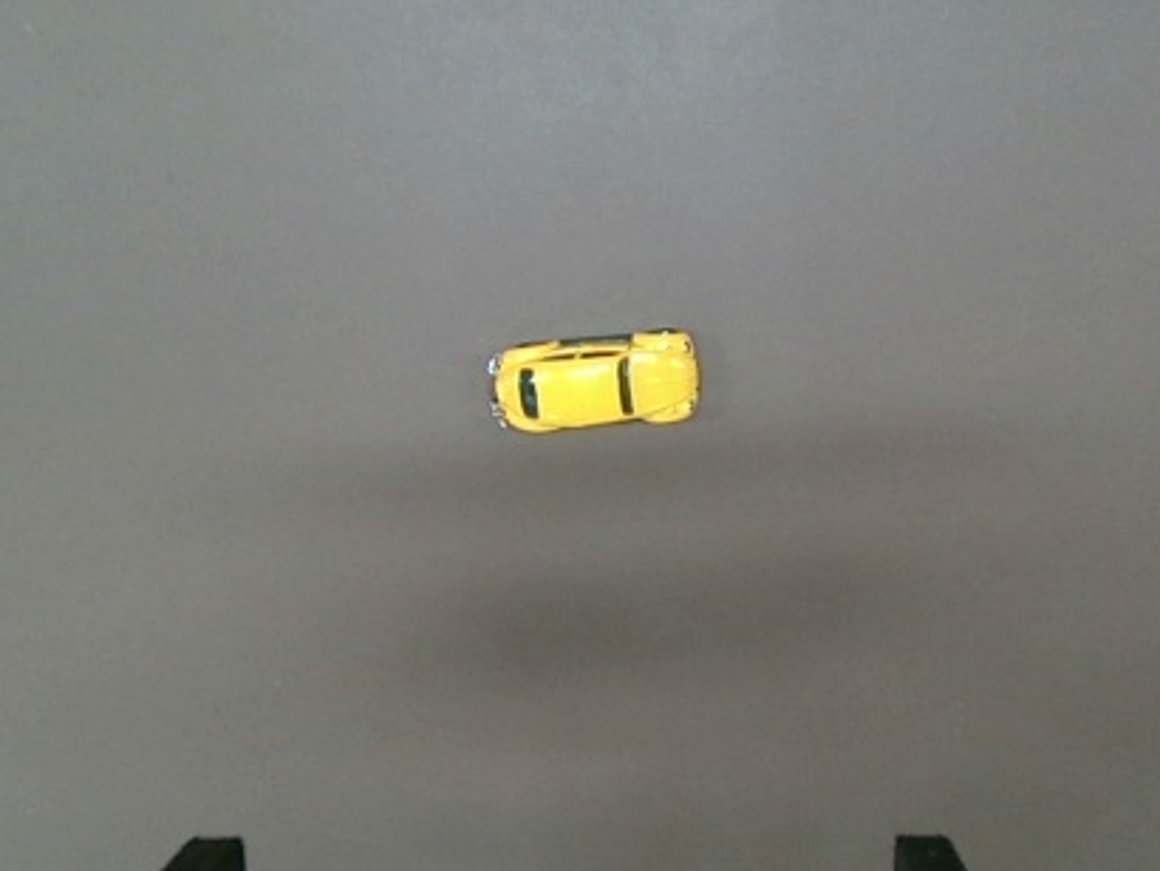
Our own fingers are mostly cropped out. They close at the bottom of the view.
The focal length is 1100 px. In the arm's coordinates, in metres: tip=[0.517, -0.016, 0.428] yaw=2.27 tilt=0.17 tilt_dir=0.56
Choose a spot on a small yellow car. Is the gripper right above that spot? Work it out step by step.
Small yellow car: at (638, 377)
Where the gripper would land: (639, 359)
Error right in the image ≈ -0.001 m
Error up in the image ≈ -0.009 m
Image right, in the arm's axes = (cos(yaw), sin(yaw)) = (cos(2.27), sin(2.27)) = (-0.644, 0.765)
Image up, in the arm's axes = (-sin(yaw), cos(yaw)) = (-0.765, -0.644)
Move = error right × image right + error up × image up = -0.001 × (-0.644, 0.765) + (-0.009) × (-0.765, -0.644) = (0.008, 0.005) m
Target = tip + move = (0.517, -0.016) + (0.008, 0.005) = (0.525, -0.011) m
Distance to move = √(0.008² + 0.005²) = 0.009 m
Lined up (within 0.02 m)? 0.009 < 0.02, so yes
